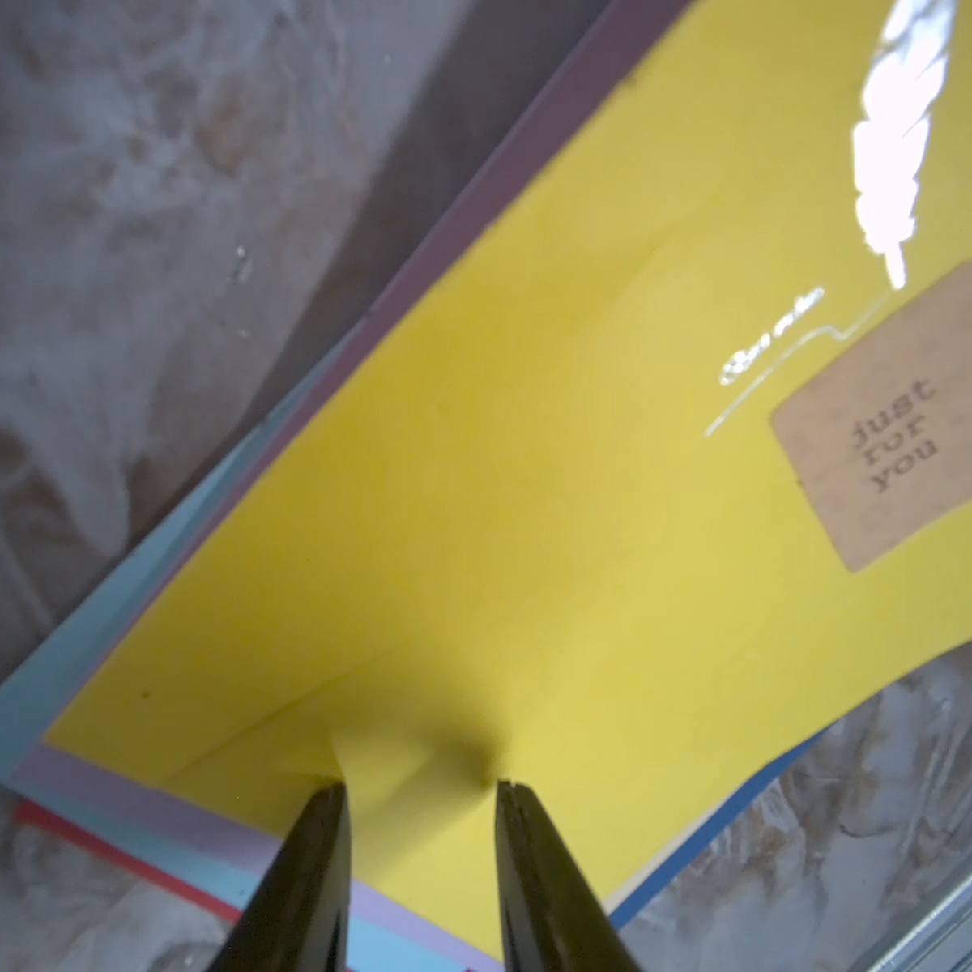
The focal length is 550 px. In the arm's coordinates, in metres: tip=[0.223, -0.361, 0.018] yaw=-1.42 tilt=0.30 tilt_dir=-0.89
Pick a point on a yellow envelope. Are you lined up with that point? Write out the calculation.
Yellow envelope: pixel (499, 505)
Spot straight below the gripper: (423, 813)
Offset right in the picture ≈ 0.011 m
Offset up in the picture ≈ 0.053 m
Picture right, in the arm's axes = (cos(yaw), sin(yaw)) = (cos(-1.42), sin(-1.42)) = (0.150, -0.989)
Picture up, in the arm's axes = (-sin(yaw), cos(yaw)) = (0.989, 0.150)
Move = offset right · picture right + offset up · picture up = 0.011 · (0.150, -0.989) + 0.053 · (0.989, 0.150) = (0.054, -0.003) m
Goal = tip + move = (0.223, -0.361) + (0.054, -0.003) = (0.277, -0.364) m
Length of the move = √(0.054² + (-0.003)²) = 0.054 m
Lined up (within 0.02 m)? 0.054 ≥ 0.02, so no
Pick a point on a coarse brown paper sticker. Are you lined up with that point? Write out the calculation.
Coarse brown paper sticker: pixel (897, 429)
Spot straight below the gripper: (423, 813)
Offset right in the picture ≈ 0.078 m
Offset up in the picture ≈ 0.061 m
Picture right, in the arm's axes = (cos(yaw), sin(yaw)) = (cos(-1.42), sin(-1.42)) = (0.150, -0.989)
Picture up, in the arm's axes = (-sin(yaw), cos(yaw)) = (0.989, 0.150)
Move = offset right · picture right + offset up · picture up = 0.078 · (0.150, -0.989) + 0.061 · (0.989, 0.150) = (0.072, -0.068) m
Goal = tip + move = (0.223, -0.361) + (0.072, -0.068) = (0.295, -0.429) m
Length of the move = √(0.072² + (-0.068)²) = 0.099 m
Lined up (within 0.02 m)? 0.099 ≥ 0.02, so no
